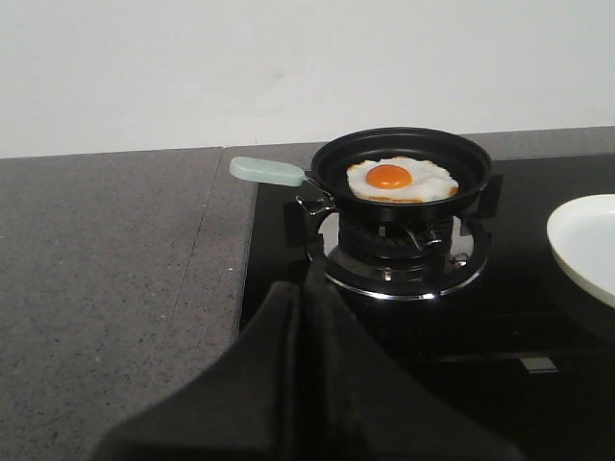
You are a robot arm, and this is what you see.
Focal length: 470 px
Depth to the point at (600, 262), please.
0.43 m

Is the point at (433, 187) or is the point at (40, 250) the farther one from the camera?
the point at (40, 250)

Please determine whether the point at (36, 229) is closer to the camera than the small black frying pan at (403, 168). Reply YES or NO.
NO

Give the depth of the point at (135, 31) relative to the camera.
0.62 m

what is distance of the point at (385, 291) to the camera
0.41 m

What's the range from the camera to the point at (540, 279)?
0.43 m

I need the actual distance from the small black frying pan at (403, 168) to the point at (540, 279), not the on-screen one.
0.16 m

